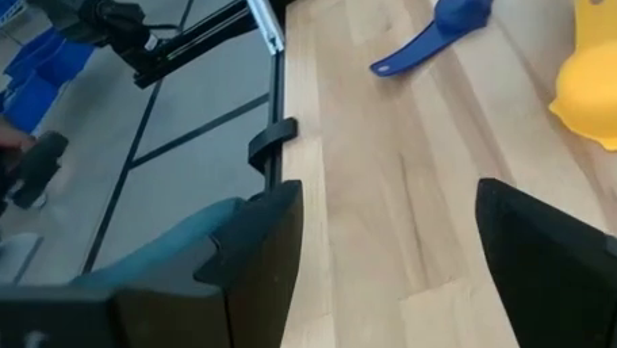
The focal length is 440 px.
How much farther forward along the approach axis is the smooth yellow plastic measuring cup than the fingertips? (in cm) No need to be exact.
Around 13 centimeters.
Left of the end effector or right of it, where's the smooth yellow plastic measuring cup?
Right.
